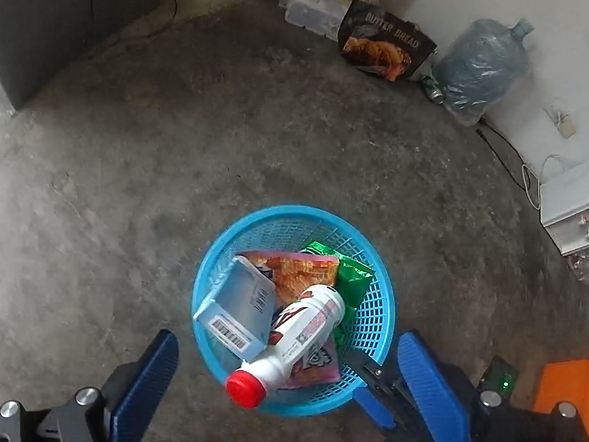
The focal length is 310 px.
Q: Locate a red cap with one point.
A: 245,388
Q: Give the pixel coordinates of a pale blue box.
A: 237,311
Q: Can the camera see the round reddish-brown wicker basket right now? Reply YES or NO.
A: NO
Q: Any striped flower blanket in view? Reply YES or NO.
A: NO
Q: Give a pixel on a bottle, and its distance along the optical axis in centimetres.
A: 296,338, 33.6 cm
